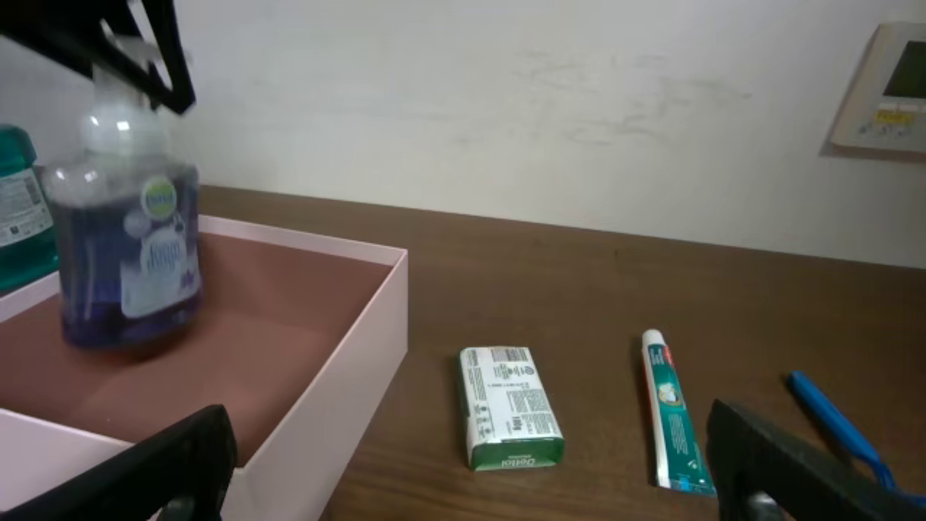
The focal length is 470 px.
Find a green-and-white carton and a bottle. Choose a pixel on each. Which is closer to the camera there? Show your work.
Green-and-white carton: pixel (512, 429), depth ≈ 28.0 cm
Bottle: pixel (123, 190), depth ≈ 24.8 cm
Depths: 24.8 < 28.0
Answer: bottle
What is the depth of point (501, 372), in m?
0.32
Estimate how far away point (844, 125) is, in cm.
51.8
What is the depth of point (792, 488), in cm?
7.1
